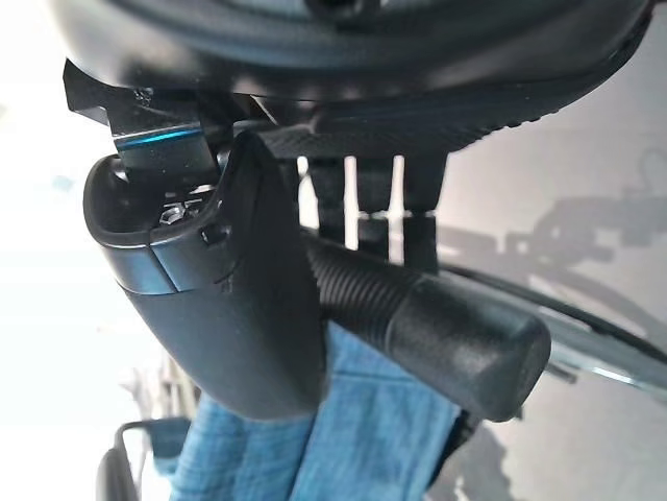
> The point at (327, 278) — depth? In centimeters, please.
It's 10.2cm away.
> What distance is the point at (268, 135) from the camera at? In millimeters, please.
78mm, roughly.
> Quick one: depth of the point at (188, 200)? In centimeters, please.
I'd say 5.7cm.
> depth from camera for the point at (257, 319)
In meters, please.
About 0.065m.
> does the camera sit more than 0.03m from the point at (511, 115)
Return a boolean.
True
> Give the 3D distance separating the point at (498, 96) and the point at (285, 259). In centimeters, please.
I'd say 5.1cm.
